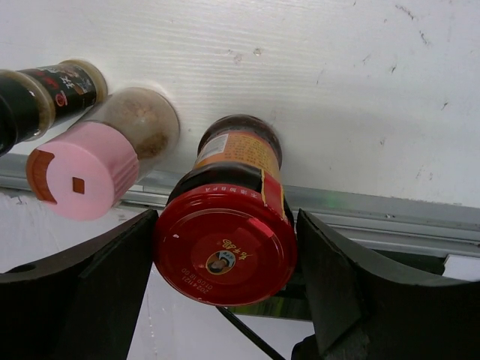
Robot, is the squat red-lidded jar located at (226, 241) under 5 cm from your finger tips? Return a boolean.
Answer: True
